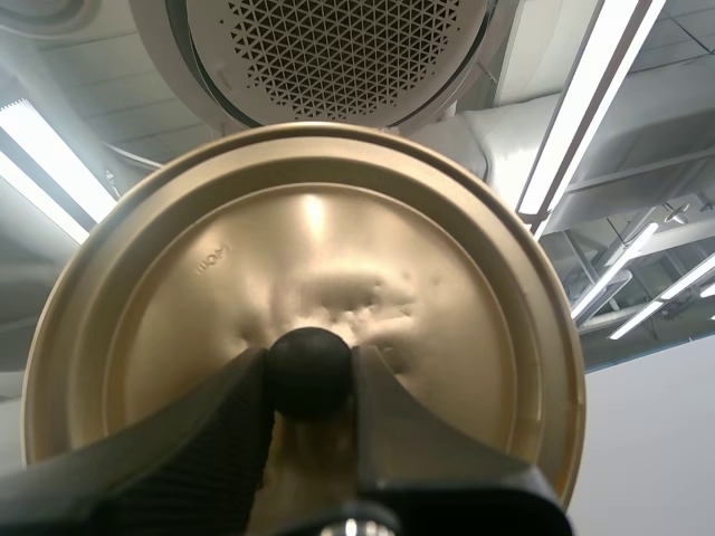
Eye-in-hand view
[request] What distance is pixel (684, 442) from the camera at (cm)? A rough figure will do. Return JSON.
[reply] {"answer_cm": 42}
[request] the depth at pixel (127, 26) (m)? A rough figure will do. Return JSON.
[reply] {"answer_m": 1.81}
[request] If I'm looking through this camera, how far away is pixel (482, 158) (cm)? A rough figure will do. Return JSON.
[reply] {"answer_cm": 187}
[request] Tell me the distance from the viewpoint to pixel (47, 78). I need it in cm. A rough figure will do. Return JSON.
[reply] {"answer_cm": 187}
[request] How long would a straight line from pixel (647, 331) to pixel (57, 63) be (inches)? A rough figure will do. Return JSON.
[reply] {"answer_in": 193}
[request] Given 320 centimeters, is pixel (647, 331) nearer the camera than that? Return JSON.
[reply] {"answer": false}
